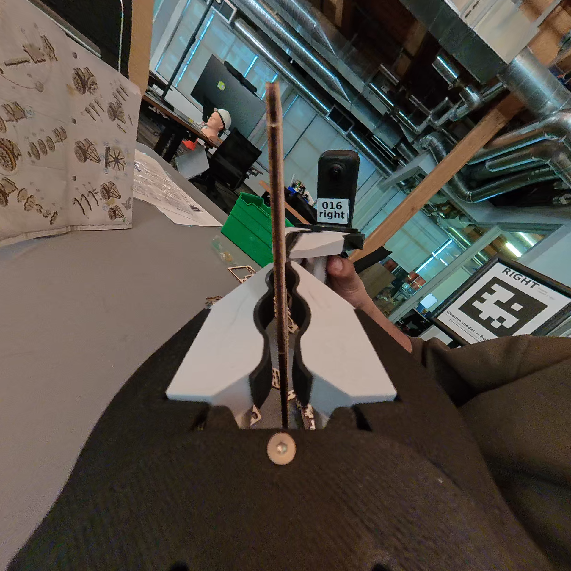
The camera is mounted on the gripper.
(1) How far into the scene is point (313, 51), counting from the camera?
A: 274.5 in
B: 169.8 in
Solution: B
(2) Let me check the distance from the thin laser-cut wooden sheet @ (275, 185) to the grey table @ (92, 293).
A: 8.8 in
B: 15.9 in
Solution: A
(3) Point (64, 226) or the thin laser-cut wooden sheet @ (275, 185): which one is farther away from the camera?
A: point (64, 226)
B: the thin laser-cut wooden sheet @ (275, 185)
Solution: A
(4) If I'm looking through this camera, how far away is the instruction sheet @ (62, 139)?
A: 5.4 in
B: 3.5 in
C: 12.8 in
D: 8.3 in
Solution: D
